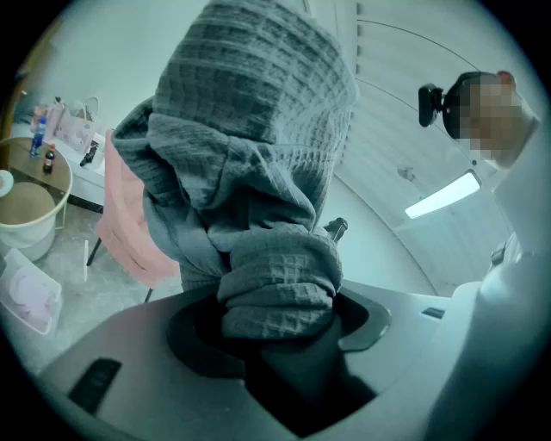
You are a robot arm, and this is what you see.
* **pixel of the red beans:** Red beans not visible.
* **distance pixel <291, 237> to the cloth seen at <249, 173> (centimeters):** 4.2
